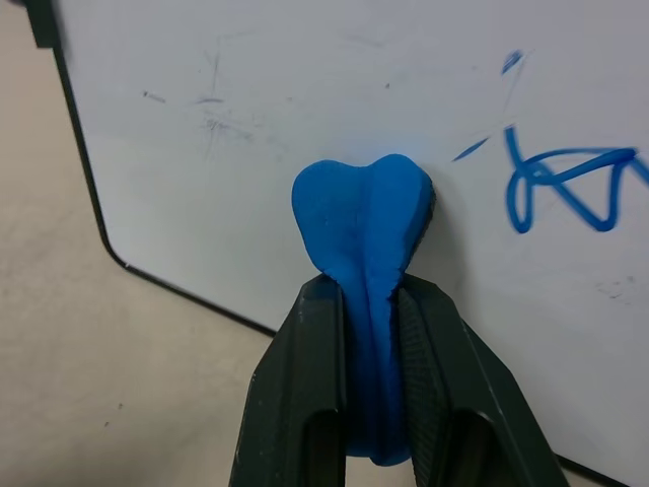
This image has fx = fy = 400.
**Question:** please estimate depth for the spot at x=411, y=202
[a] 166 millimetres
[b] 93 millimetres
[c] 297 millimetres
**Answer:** [b] 93 millimetres

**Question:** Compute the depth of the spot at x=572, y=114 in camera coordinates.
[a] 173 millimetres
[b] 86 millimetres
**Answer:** [b] 86 millimetres

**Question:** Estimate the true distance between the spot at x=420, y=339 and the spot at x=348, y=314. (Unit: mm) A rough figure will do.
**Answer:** 18 millimetres

